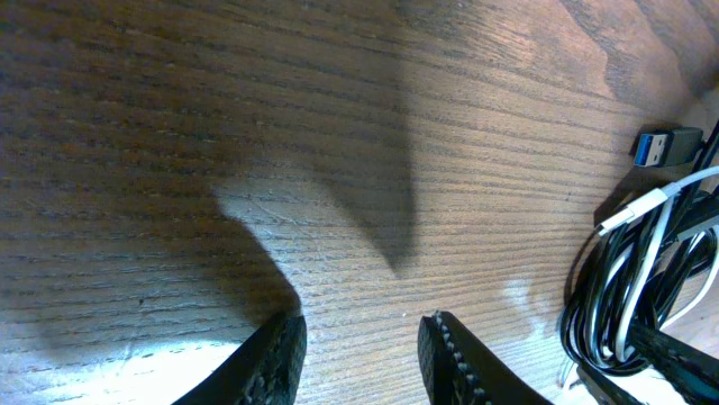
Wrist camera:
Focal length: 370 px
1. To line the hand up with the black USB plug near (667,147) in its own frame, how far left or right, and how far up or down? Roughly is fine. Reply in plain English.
Move the gripper 5 inches right and 1 inch up.
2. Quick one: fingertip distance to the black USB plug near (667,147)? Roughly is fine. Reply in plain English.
Looks like 6 inches.
